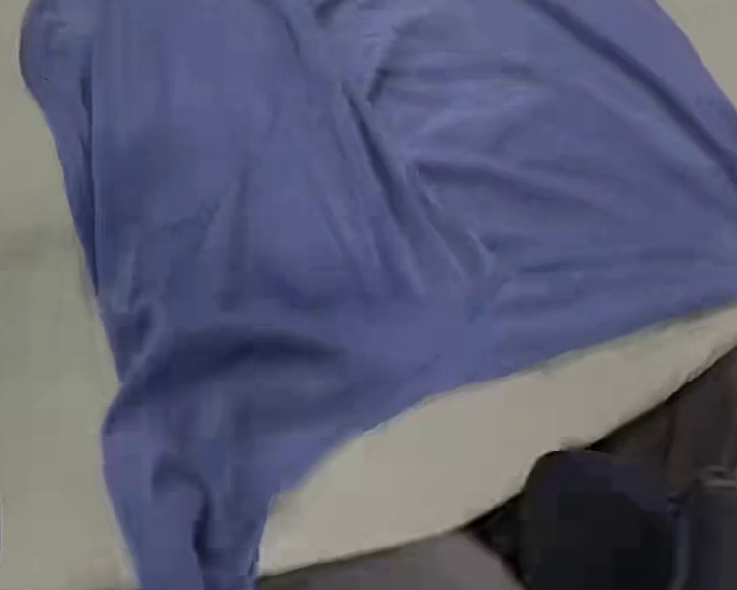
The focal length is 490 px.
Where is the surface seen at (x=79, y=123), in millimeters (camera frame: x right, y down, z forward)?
(-143, -85, 206)

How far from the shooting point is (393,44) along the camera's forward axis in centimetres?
27.5

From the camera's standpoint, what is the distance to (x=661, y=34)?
0.389 metres

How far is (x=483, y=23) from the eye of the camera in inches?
12.29

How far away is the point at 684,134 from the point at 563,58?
0.125 meters

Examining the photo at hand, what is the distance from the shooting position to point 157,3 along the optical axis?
0.767 ft

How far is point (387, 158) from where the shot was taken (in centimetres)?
25.1

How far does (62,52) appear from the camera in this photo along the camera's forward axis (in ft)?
0.689

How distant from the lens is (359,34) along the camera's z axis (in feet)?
0.883

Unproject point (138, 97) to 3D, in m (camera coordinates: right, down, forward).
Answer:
(-0.116, -0.101, 0.218)

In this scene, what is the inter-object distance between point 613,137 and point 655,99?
3.29 inches

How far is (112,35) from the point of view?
220 millimetres

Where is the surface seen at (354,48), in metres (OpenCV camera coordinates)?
(-0.004, -0.144, 0.267)

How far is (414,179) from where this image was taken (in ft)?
0.839

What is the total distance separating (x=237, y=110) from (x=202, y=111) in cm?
1.9

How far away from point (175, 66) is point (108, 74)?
0.038m
